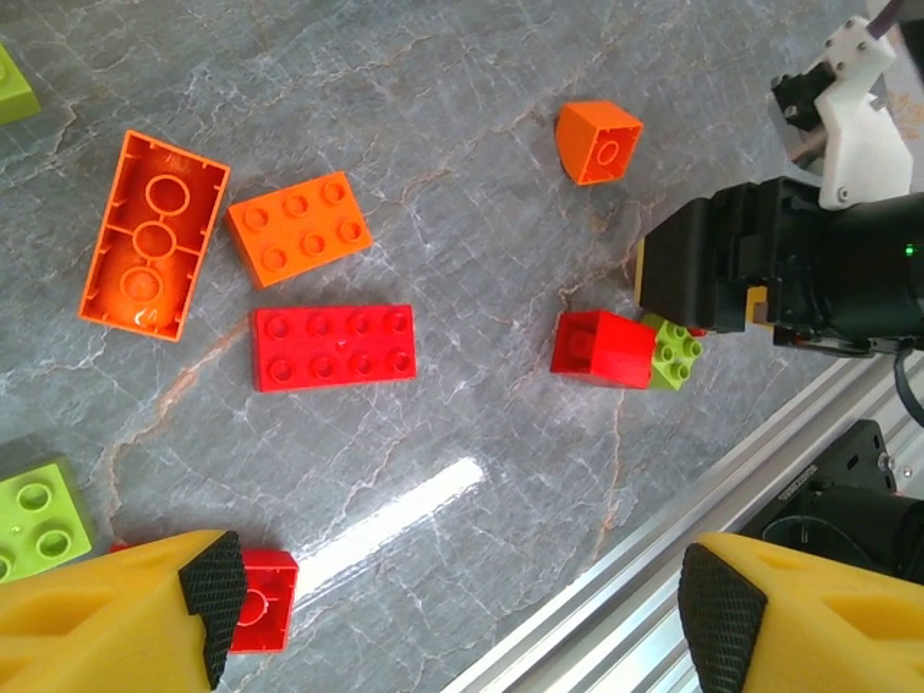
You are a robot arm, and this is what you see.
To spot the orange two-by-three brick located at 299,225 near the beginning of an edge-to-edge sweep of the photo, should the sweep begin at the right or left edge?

left

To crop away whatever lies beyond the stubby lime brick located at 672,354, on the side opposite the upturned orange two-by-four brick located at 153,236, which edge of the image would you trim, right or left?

right

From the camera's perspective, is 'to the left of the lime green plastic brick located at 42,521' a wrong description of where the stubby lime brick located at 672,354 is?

yes

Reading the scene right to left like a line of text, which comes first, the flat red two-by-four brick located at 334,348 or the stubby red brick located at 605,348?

the stubby red brick

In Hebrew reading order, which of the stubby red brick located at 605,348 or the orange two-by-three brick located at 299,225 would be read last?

the orange two-by-three brick

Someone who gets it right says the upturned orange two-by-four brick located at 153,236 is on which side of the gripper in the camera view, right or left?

left

